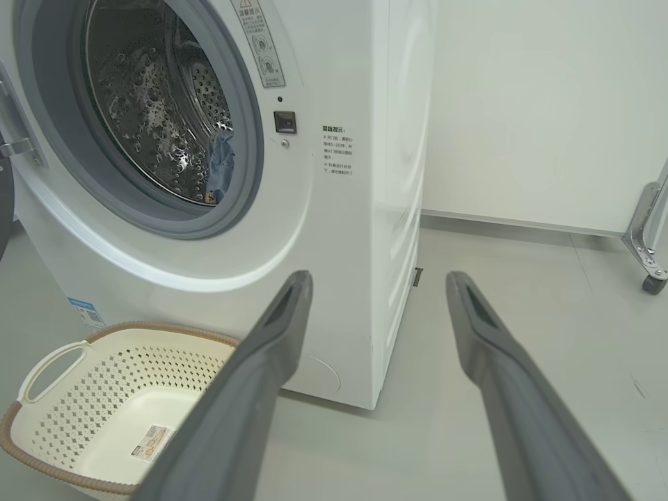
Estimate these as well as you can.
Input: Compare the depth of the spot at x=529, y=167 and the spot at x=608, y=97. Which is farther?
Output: spot at x=529, y=167
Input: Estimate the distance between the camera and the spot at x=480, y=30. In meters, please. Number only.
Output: 0.771
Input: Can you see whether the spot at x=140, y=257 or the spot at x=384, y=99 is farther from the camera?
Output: spot at x=140, y=257
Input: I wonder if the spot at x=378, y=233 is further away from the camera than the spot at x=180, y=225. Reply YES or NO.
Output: NO
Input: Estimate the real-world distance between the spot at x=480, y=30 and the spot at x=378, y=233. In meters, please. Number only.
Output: 0.674
